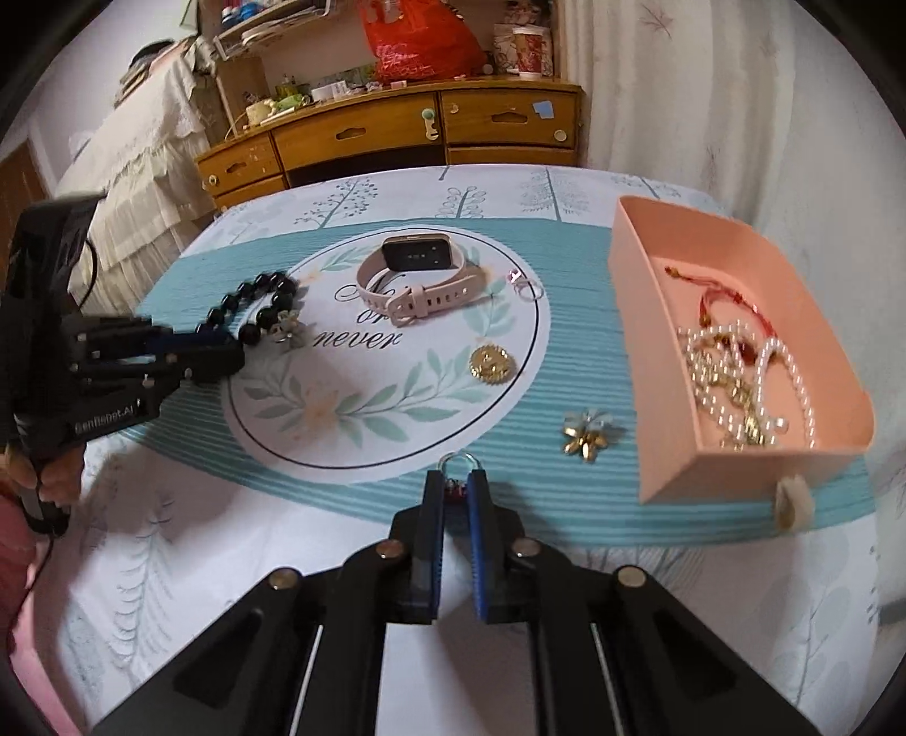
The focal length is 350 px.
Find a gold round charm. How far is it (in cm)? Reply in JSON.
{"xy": [490, 366], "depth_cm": 16.0}
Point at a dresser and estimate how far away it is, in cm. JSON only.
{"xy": [391, 136], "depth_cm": 72.1}
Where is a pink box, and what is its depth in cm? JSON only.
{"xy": [669, 453], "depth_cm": 10.0}
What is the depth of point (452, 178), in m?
0.310
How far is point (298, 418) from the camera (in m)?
0.158
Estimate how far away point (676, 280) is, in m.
0.188
